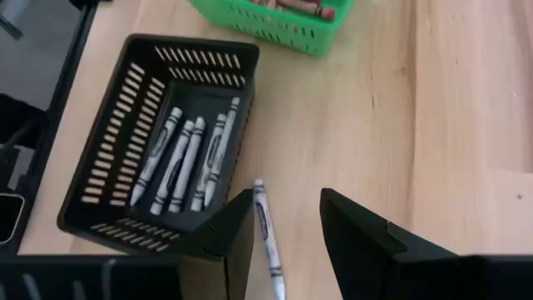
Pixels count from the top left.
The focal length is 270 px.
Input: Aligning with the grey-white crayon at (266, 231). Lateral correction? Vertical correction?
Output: left by 0.9cm and down by 7.1cm
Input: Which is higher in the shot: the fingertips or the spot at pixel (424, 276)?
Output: the fingertips
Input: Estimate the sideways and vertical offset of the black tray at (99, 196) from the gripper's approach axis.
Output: left by 13.8cm and down by 4.9cm
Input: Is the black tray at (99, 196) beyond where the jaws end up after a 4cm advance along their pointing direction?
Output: yep
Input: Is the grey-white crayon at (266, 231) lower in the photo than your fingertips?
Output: yep
